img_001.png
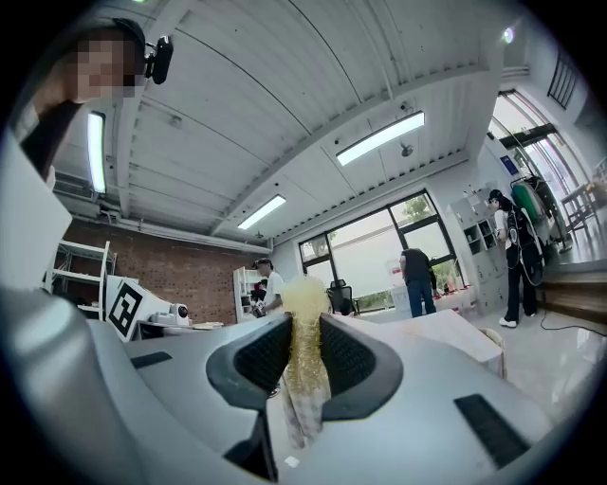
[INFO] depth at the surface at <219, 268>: 3.18m
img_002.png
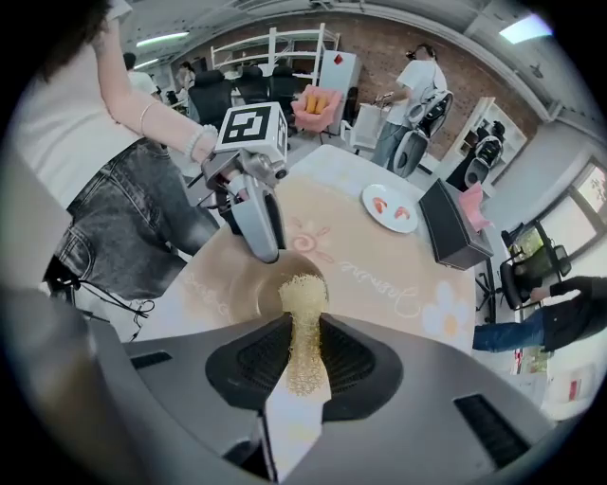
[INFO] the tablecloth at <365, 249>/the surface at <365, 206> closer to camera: the tablecloth at <365, 249>
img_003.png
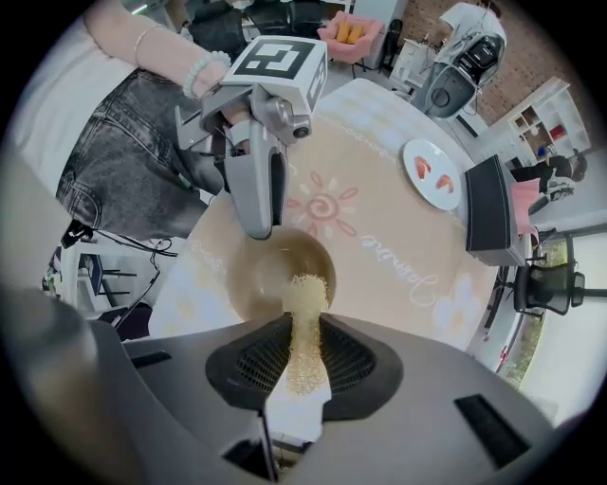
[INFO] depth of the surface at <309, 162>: 0.21m
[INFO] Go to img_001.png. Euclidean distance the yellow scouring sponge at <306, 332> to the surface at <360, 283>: 3.44m
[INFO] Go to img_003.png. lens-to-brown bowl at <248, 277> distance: 0.20m
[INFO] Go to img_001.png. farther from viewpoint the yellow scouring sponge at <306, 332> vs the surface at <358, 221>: the surface at <358, 221>
